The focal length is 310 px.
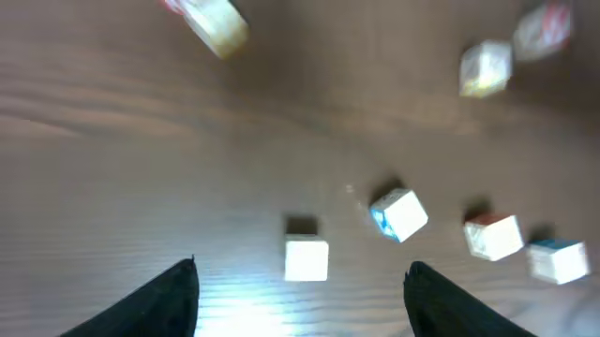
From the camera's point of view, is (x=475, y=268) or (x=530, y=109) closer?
(x=475, y=268)

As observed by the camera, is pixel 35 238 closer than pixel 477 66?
Yes

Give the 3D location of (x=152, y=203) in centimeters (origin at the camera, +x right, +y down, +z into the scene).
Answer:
(-11.9, 2.7, 24.0)

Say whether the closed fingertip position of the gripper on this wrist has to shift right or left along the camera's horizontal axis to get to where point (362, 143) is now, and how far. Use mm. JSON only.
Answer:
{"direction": "right", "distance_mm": 55}

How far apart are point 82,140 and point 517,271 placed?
16.19 inches

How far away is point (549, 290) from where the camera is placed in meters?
0.310

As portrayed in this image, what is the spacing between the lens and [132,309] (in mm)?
63

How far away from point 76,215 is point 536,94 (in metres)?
0.445

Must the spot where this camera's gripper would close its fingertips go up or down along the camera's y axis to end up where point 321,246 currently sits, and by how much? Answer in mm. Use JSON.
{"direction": "down", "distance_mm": 26}

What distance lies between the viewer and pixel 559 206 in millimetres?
318

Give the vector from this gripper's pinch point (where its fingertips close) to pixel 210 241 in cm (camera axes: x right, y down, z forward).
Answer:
(-7.4, 2.5, 15.2)

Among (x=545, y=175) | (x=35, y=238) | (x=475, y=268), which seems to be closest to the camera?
(x=35, y=238)

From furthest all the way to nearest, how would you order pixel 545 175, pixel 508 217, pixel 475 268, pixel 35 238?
pixel 545 175 → pixel 475 268 → pixel 508 217 → pixel 35 238

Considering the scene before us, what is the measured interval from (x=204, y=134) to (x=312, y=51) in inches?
4.72

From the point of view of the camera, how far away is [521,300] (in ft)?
0.994

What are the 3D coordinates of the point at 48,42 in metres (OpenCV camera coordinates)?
(-0.195, -0.097, 0.231)

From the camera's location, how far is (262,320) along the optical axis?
0.826 feet

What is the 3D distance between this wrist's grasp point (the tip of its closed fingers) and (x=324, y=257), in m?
0.145

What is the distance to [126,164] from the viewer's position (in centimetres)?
23.7

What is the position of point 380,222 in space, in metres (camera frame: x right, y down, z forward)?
(0.068, 0.047, 0.266)

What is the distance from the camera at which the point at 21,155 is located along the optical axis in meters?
0.223

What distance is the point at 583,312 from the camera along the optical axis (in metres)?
0.317

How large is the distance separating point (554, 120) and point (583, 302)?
195 mm

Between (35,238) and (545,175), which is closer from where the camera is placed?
(35,238)

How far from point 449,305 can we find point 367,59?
0.253 meters

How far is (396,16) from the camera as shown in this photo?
291 mm

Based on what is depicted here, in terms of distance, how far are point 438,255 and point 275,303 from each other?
0.519ft
